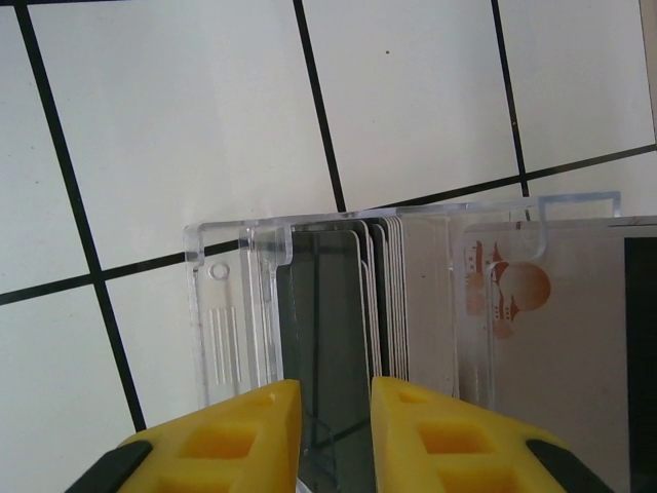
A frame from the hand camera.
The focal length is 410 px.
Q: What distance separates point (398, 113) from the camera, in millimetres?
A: I'd say 184 mm.
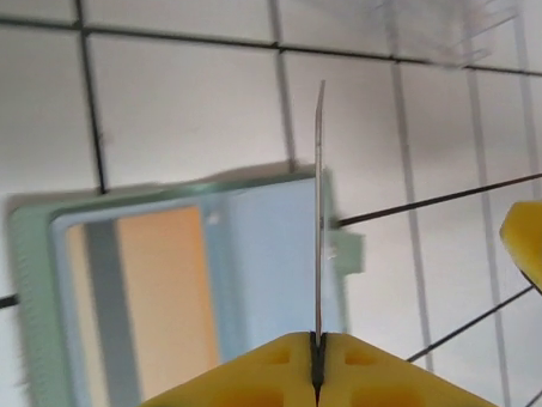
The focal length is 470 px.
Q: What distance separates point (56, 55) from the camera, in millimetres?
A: I'd say 186 mm.
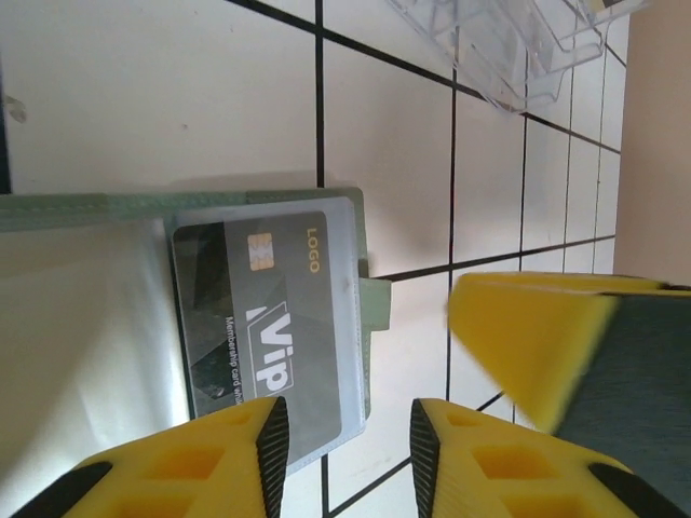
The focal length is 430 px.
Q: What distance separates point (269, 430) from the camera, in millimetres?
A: I'd say 76 mm.
